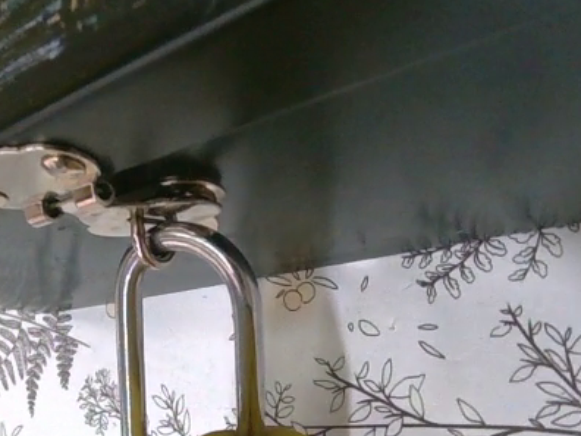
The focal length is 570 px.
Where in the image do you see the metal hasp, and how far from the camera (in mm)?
(84, 187), 74 mm

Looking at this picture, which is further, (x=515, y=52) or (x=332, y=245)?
(x=332, y=245)

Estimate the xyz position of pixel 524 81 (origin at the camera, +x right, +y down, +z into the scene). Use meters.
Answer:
(0.024, -0.014, 0.063)

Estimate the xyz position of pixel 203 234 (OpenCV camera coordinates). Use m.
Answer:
(-0.013, 0.002, 0.085)

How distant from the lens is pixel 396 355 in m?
0.12

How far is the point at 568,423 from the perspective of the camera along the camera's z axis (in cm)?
9.8

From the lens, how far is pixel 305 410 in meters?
0.12

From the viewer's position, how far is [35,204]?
7.7 cm

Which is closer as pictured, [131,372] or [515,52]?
[515,52]

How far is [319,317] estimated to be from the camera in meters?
0.13

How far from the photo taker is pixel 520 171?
84 millimetres

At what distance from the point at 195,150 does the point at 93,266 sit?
0.06 m

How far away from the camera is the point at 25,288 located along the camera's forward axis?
0.463 ft

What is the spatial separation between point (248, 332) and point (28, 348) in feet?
0.44

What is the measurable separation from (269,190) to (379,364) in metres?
0.05

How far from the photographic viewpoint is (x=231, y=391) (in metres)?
0.14

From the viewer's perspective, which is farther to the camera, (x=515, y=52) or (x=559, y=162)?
(x=559, y=162)
